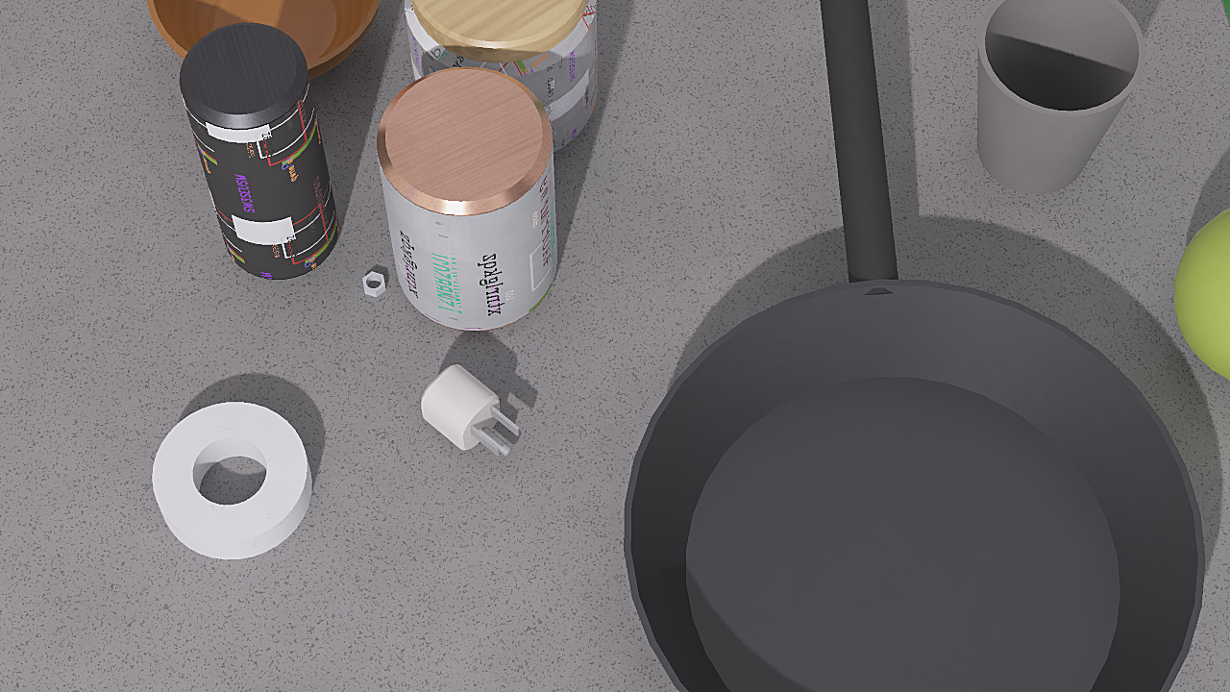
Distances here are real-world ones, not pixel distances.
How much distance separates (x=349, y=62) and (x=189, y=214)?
0.362ft

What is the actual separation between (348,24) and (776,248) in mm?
236

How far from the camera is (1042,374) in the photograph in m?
1.018

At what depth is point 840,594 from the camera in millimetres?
992

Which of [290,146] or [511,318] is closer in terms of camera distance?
[290,146]

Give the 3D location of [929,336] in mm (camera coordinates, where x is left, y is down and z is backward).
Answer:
(-139, -4, -1028)

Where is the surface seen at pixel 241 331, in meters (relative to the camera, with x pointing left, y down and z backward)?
(0.169, -0.007, -1.055)

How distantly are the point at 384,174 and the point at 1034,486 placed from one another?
31.3 centimetres

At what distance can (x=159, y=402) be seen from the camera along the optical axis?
1039 mm

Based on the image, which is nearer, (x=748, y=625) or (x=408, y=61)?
(x=748, y=625)

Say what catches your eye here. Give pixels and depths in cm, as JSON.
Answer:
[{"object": "can", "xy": [470, 197], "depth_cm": 96.0}, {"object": "plug", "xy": [465, 410], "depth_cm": 100.3}]

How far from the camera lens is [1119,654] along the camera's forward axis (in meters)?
0.972

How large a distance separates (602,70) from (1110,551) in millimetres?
334

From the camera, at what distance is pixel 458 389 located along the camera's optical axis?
1008 mm

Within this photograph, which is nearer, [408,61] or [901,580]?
[901,580]

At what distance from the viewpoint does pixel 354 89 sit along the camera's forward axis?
1117 millimetres

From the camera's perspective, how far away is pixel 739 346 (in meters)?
1.008

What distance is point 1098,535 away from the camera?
1005 mm
